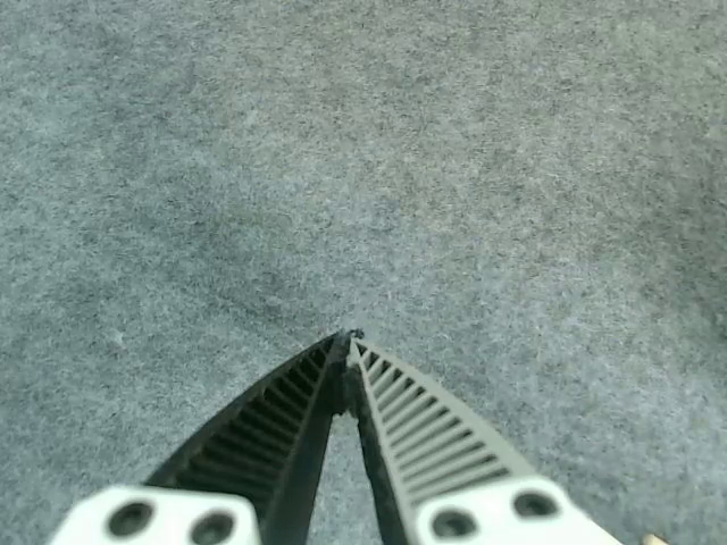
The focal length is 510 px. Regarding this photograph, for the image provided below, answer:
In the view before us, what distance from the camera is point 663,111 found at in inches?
9.74

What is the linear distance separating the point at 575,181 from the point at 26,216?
0.232 metres

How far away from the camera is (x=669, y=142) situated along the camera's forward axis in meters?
0.241

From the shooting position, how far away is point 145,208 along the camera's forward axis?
0.212m

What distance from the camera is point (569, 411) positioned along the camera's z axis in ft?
0.634

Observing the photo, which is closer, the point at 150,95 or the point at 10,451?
the point at 10,451

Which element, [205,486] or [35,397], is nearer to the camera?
[205,486]

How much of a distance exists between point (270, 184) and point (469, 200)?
8.6cm

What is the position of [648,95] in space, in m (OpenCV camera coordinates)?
(0.138, -0.085, 0.250)

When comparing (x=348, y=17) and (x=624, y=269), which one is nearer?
(x=624, y=269)

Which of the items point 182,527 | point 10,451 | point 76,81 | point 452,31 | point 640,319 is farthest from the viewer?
point 452,31

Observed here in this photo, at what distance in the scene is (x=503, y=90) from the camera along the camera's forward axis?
0.245m

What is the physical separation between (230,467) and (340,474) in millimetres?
104

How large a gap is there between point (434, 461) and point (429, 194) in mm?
153

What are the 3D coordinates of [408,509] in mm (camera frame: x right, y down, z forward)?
(7, 35, 76)

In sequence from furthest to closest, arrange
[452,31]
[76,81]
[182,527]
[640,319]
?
1. [452,31]
2. [76,81]
3. [640,319]
4. [182,527]

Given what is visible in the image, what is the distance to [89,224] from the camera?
8.17 inches

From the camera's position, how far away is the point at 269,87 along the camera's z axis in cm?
23.7

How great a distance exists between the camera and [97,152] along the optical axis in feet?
0.719

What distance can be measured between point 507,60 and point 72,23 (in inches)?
8.22

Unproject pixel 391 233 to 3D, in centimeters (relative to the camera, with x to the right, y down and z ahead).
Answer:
(1.2, -1.6, 21.5)

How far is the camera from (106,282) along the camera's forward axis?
0.655 ft
